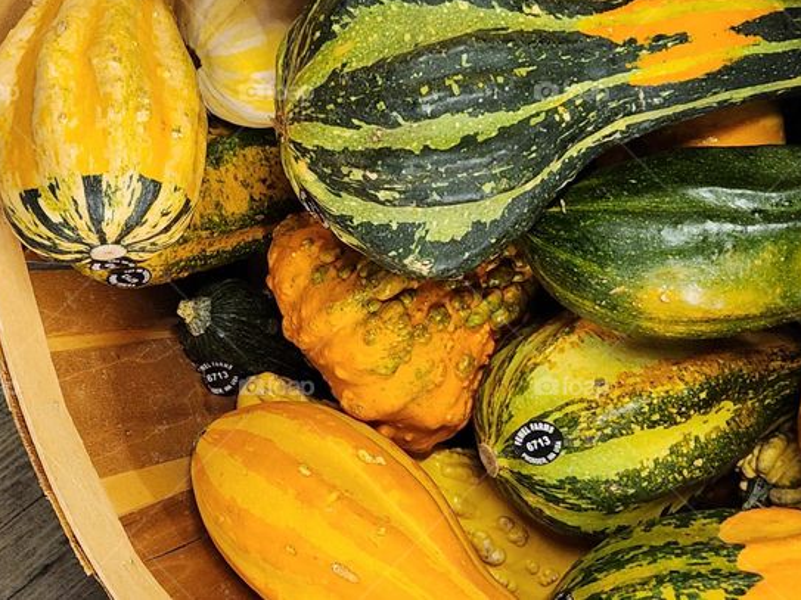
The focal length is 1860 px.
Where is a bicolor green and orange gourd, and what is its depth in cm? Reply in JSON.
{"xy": [391, 329], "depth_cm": 69.3}
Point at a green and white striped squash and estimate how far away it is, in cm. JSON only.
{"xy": [626, 417], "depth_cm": 67.3}
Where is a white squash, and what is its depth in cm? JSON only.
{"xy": [239, 42], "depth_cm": 70.2}
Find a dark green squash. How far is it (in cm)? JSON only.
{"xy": [739, 239], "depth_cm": 63.2}
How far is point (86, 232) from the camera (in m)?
0.669
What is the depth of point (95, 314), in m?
0.757
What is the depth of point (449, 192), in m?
0.629
